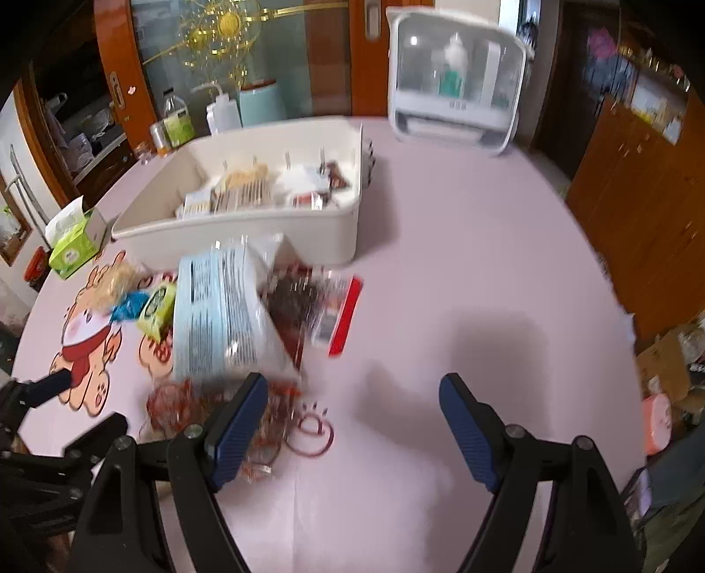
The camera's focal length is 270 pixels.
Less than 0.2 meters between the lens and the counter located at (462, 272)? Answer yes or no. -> No.
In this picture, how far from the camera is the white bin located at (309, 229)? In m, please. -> Its depth is about 0.234 meters.
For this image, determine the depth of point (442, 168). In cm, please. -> 40.9 centimeters or so.
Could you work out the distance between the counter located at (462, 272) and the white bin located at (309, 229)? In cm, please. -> roughly 17.2 centimeters
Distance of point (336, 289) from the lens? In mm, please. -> Approximately 271 millimeters.
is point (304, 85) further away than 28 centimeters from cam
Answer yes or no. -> Yes.
